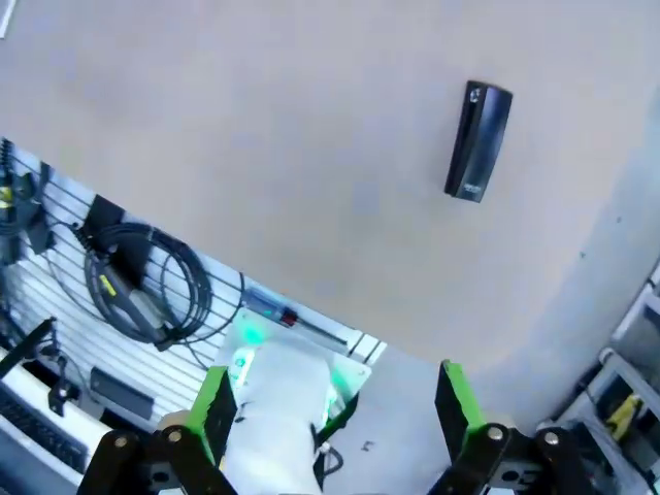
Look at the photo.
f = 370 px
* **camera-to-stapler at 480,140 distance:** 30.1 cm.
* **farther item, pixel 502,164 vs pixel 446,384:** Pixel 502,164.
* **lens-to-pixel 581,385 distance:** 157.4 cm.
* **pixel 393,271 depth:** 39.7 cm.
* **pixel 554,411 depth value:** 163.4 cm.
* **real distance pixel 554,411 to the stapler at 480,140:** 194.8 cm.
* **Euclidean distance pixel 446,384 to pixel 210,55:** 36.1 cm.
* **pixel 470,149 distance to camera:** 30.8 cm.
